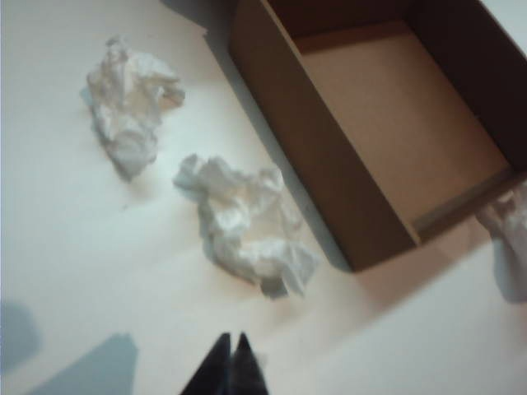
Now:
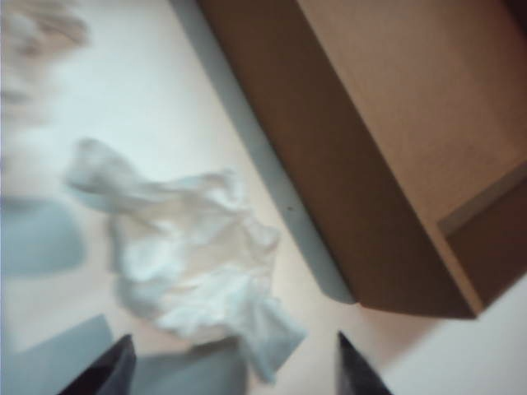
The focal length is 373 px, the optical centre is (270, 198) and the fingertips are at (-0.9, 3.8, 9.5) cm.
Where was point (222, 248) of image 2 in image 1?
[268, 223]
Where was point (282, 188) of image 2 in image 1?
[301, 195]
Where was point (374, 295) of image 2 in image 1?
[363, 257]
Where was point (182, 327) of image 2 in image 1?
[251, 258]
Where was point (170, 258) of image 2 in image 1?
[242, 219]
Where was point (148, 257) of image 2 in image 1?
[229, 219]
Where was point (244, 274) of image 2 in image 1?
[282, 239]
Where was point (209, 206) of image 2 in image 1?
[263, 190]
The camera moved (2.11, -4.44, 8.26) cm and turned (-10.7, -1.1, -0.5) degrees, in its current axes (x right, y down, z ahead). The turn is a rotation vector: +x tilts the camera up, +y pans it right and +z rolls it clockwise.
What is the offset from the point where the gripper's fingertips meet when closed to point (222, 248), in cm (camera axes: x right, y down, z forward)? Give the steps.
In image 1: (268, 223)
Lens distortion: small
Without the rotation = (268, 223) rotated by (10.7, 1.1, 0.5) degrees = (275, 153)
Disparity in y = 153 - 248 = -95 px
Pixels from centre = 153 - 198 = -45 px
Depth = (focal length · move down - pixels from centre · move ahead) / disparity = (373 · (-4.44) - (-45) · 8.26) / (-95) = (-1656.12 - (-371.7)) / (-95) = -1284.42 / (-95) = 13.5 cm
Right of the camera = (x - centre x) · depth / focal length = (222 - 270) · 13.5 / 373 = -1.7 cm
Down from the camera = (y - centre y) · depth / focal length = (248 - 198) · 13.5 / 373 = 1.8 cm
From the fingertips = (right, down, depth) - fingertips = (-1.7, 1.8, 13.5) - (-0.9, 3.8, 9.5) = (-0.8, -2.0, 4.0) cm
Between the fingers? no
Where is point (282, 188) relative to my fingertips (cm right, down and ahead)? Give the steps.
In image 1: (301, 195)
Lens distortion: small
Without the rotation = (301, 195) rotated by (10.7, 1.1, 0.5) degrees = (309, 125)
Disparity in y = 125 - 188 = -63 px
Pixels from centre = 125 - 198 = -73 px
Depth = (focal length · move down - pixels from centre · move ahead) / disparity = (373 · (-4.44) - (-73) · 8.26) / (-63) = (-1656.12 - (-602.98)) / (-63) = -1053.14 / (-63) = 16.7 cm
Right of the camera = (x - centre x) · depth / focal length = (282 - 270) · 16.7 / 373 = 0.5 cm
Down from the camera = (y - centre y) · depth / focal length = (188 - 198) · 16.7 / 373 = -0.4 cm
From the fingertips = (right, down, depth) - fingertips = (0.5, -0.4, 16.7) - (-0.9, 3.8, 9.5) = (1.4, -4.2, 7.2) cm
Between the fingers? no
